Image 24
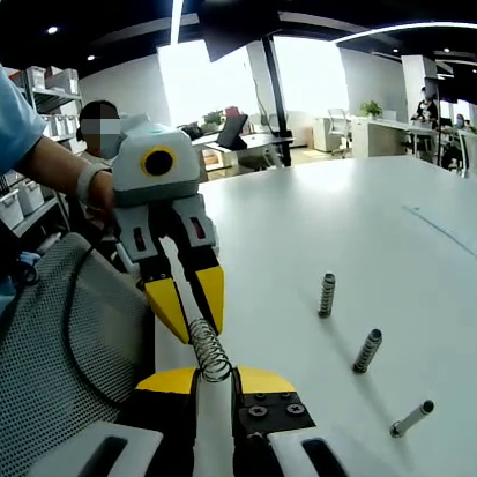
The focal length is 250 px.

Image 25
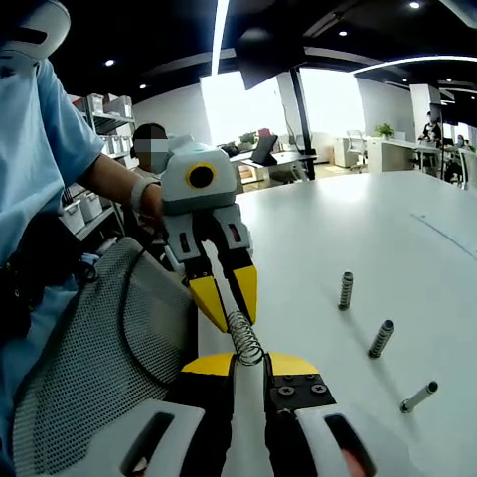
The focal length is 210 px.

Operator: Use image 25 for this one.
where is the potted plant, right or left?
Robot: right
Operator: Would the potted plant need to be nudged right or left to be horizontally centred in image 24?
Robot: left
